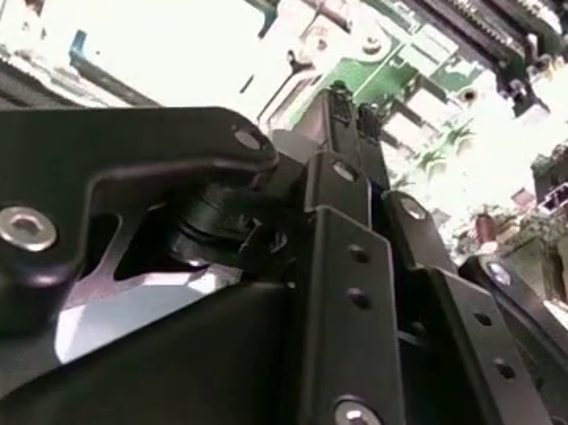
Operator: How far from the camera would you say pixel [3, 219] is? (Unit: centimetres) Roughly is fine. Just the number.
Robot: 8
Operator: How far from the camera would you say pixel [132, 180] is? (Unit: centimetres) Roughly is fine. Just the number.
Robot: 10
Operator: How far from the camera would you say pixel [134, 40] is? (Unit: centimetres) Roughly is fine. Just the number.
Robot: 17
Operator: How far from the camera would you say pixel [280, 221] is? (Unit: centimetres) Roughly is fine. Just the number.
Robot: 12
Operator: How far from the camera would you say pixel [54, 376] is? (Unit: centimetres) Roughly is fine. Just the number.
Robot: 7
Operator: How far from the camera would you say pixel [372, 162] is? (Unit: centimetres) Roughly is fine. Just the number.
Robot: 15
